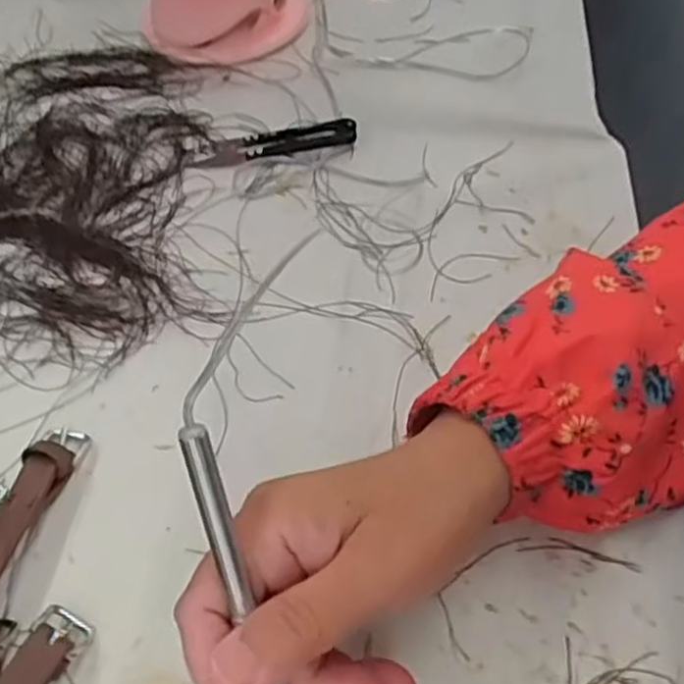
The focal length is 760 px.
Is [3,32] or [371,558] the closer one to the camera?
[371,558]

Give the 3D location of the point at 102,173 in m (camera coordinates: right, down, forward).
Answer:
(-0.139, -0.098, 0.446)

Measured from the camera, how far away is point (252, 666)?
8.61 inches

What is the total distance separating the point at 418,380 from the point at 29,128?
0.275 meters

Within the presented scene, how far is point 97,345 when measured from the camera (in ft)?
1.254

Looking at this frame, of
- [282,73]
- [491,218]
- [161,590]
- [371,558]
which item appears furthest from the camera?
[282,73]

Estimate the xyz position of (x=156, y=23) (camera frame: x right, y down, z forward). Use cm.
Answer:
(-11.8, -20.2, 49.4)

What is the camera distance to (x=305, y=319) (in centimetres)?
39.9

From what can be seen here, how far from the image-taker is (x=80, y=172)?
444 millimetres

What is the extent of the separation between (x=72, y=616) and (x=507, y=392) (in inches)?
7.70

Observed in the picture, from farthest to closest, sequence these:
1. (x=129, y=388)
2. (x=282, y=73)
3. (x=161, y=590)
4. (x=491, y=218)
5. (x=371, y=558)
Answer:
(x=282, y=73), (x=491, y=218), (x=129, y=388), (x=161, y=590), (x=371, y=558)

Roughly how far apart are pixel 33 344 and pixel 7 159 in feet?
0.426

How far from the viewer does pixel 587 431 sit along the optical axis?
11.11 inches

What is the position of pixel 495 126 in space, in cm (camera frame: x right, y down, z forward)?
(9.5, -13.4, 48.3)

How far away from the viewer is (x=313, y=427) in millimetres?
368

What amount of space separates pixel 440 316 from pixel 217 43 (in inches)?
9.81

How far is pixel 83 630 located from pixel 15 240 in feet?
0.711

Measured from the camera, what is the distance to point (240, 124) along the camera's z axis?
1.551 feet

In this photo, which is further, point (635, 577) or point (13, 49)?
point (13, 49)

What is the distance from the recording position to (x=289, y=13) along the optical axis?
0.531m

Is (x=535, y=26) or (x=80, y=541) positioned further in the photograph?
(x=535, y=26)

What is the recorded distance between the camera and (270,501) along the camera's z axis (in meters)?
0.242

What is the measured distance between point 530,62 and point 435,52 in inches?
2.47
